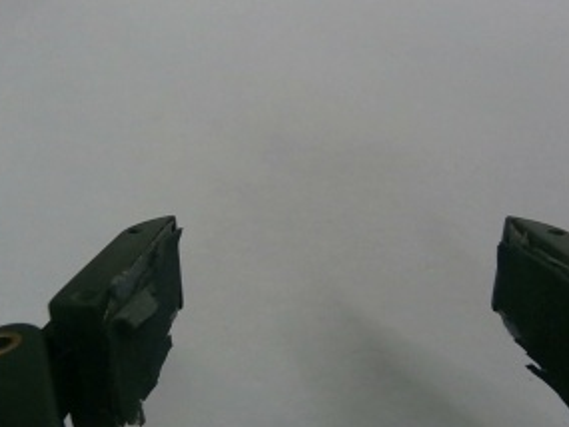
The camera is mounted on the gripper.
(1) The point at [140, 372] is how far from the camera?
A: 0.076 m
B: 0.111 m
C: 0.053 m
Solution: A: 0.076 m
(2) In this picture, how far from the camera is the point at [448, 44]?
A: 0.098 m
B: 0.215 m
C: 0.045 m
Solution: B: 0.215 m
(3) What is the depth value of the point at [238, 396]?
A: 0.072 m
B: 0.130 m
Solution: B: 0.130 m
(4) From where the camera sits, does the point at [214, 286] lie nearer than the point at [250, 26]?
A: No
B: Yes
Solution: B: Yes
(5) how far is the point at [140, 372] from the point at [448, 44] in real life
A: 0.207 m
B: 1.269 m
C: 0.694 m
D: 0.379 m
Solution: A: 0.207 m
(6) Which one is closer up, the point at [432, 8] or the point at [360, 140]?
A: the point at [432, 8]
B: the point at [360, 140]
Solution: B: the point at [360, 140]
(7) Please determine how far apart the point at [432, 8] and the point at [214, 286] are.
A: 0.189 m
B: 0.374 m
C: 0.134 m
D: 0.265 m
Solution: A: 0.189 m
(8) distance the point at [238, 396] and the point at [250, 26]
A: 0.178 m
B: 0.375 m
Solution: A: 0.178 m
